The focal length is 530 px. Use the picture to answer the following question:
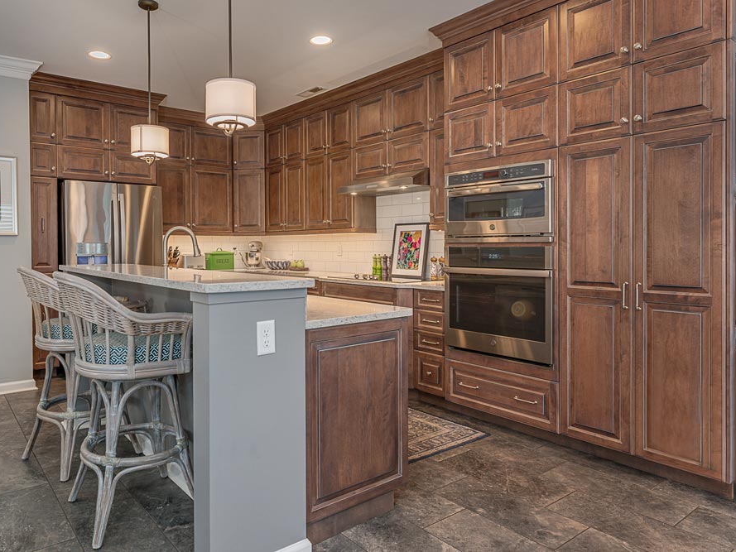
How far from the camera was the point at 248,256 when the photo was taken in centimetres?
684

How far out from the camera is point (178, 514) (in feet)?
7.73

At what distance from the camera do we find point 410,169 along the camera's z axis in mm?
4494

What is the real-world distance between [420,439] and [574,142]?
198cm

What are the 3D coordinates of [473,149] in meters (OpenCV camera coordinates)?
(0.70, -0.84, 3.54)

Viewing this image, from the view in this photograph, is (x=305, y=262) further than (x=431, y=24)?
Yes

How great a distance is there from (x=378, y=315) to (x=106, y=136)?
4136mm

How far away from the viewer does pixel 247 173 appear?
6.28 m

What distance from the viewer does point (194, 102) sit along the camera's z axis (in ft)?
18.2

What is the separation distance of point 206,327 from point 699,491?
2473 mm

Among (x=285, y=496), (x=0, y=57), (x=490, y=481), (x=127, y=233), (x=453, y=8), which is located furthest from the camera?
(x=127, y=233)

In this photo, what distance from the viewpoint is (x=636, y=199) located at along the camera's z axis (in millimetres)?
2759

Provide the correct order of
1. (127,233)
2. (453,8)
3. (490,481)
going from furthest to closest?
(127,233) → (453,8) → (490,481)

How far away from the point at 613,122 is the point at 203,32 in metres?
2.84

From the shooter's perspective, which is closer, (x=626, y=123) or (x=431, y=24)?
(x=626, y=123)

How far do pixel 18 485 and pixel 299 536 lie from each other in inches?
63.1

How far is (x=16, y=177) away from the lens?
4.48m

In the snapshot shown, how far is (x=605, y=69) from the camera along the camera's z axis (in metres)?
2.87

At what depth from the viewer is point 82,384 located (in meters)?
3.50

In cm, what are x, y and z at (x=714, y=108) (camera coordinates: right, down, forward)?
(161, -78, 248)

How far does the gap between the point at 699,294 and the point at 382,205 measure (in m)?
3.21

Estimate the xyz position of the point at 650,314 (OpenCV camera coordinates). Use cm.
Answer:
(144, 19, 273)

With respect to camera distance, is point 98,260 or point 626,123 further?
point 98,260
